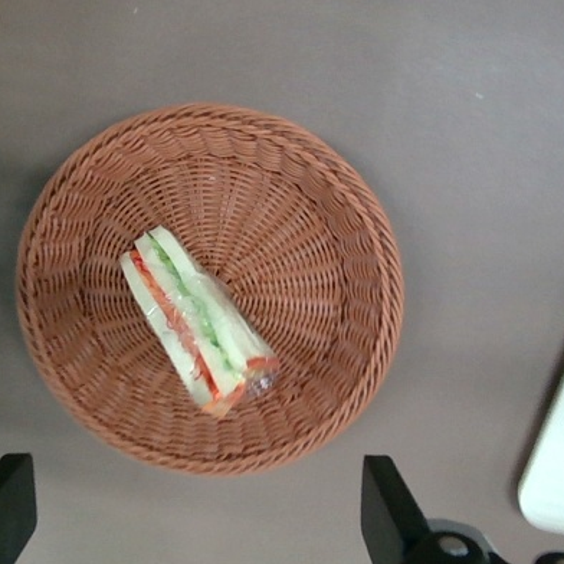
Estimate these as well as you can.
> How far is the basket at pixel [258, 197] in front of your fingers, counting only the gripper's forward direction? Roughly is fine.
about 29 cm
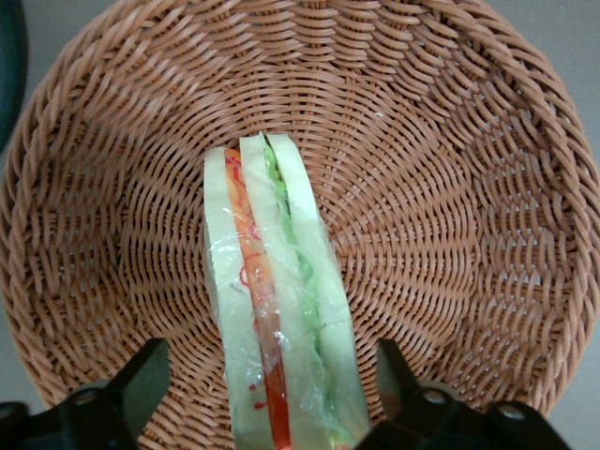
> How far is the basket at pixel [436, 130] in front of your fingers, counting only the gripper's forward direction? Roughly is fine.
about 6 cm
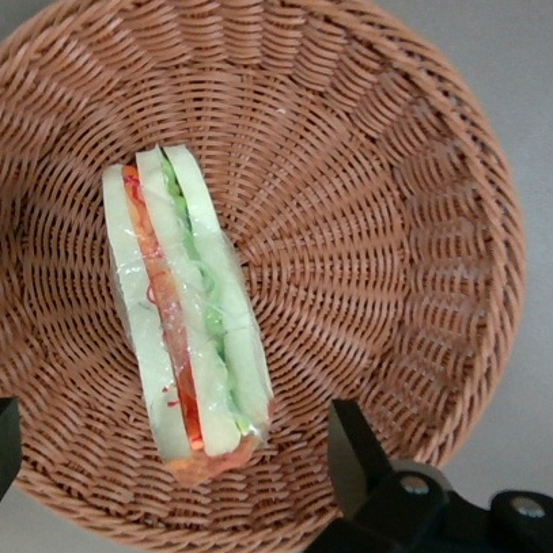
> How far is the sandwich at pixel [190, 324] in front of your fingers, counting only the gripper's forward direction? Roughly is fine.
about 5 cm
